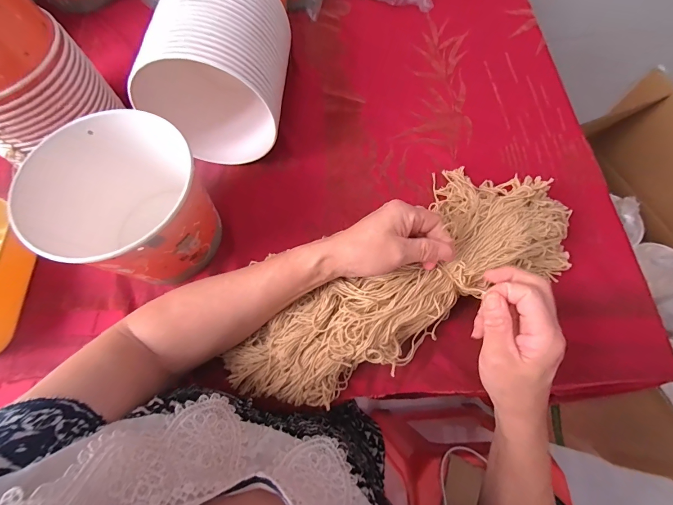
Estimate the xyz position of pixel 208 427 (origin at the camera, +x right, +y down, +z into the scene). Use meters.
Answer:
(-0.104, 0.142, 0.260)

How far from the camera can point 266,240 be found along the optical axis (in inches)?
16.93

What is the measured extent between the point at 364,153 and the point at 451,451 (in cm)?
58.2

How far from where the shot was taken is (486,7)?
1.902 ft

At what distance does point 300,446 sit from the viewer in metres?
0.28

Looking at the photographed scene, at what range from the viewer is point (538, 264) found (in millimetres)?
378

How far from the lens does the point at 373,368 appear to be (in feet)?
1.19

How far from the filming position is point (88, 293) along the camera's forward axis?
398 millimetres

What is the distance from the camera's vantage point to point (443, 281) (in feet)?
1.11

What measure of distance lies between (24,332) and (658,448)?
3.056 ft

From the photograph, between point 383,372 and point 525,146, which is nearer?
point 383,372

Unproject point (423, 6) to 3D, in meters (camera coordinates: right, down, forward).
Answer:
(0.157, -0.447, 0.581)

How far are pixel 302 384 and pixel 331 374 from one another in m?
0.03

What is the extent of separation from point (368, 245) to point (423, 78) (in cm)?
37.3

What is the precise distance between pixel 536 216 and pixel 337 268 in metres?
0.24

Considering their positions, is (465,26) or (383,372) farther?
(465,26)

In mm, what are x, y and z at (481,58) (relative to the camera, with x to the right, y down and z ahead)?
(243, -324, 535)

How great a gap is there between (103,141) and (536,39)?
67.6cm

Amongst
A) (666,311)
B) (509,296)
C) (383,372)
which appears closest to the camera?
(509,296)

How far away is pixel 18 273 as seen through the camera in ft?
1.23

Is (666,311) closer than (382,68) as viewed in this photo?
No

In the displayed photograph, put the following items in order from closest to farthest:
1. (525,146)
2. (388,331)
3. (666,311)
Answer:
(388,331) < (525,146) < (666,311)

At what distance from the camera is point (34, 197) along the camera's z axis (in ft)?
1.09
